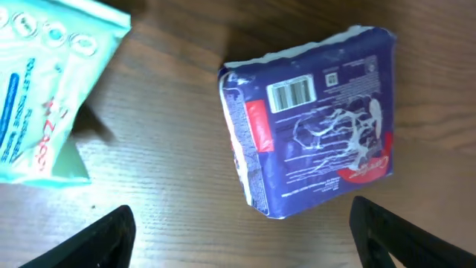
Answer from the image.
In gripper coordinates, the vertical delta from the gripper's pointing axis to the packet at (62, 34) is 0.066m up.
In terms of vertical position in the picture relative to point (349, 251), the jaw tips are further up.
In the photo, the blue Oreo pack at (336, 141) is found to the right of the gripper.
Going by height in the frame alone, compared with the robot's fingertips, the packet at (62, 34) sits higher.
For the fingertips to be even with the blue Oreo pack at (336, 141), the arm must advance 0.090m.
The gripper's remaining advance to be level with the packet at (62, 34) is 0.067m.
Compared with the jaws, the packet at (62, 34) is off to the left.
